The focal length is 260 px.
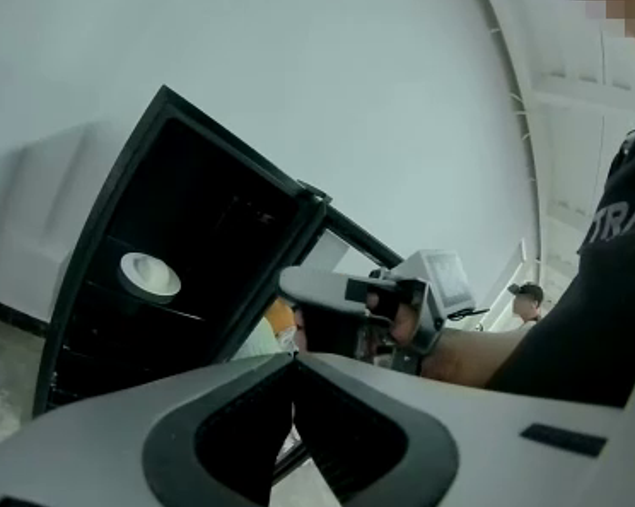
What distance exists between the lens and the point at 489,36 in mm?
1262

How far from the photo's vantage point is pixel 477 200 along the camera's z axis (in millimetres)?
1987

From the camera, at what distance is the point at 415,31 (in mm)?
1003

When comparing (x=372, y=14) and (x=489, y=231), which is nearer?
(x=372, y=14)

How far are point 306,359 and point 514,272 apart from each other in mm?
4641

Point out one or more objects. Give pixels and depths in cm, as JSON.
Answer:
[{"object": "plate", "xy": [149, 279], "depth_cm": 49.5}]

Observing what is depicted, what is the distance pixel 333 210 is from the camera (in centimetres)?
50.7

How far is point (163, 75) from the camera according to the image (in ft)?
1.980

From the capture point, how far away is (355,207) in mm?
1322

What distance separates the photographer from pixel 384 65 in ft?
3.329

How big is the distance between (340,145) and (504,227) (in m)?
2.500

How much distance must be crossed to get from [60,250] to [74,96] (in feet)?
1.660

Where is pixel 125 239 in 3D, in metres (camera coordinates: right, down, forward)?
(-0.497, -0.026, 0.563)

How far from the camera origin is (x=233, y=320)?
0.536m

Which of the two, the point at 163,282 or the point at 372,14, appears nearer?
the point at 163,282

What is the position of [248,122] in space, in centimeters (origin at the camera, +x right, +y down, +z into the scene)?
(-24.7, -48.1, 84.3)

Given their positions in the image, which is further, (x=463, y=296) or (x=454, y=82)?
(x=454, y=82)

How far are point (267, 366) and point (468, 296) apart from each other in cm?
22.9
